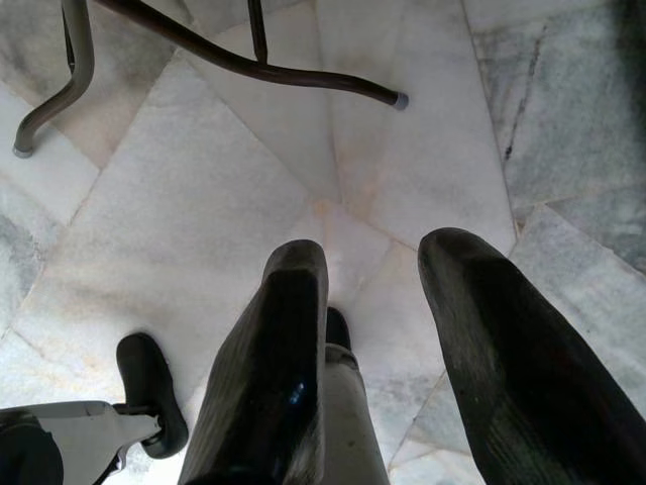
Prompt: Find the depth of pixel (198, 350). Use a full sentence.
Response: Pixel (198, 350) sits 64.4 centimetres from the camera.

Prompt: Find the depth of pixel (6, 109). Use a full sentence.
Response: Pixel (6, 109) sits 67.9 centimetres from the camera.

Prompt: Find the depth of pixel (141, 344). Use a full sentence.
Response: Pixel (141, 344) sits 63.0 centimetres from the camera.

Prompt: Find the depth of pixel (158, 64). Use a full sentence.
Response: Pixel (158, 64) sits 67.1 centimetres from the camera.

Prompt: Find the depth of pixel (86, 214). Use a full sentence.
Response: Pixel (86, 214) sits 66.3 centimetres from the camera.

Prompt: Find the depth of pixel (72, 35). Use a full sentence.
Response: Pixel (72, 35) sits 44.6 centimetres from the camera.

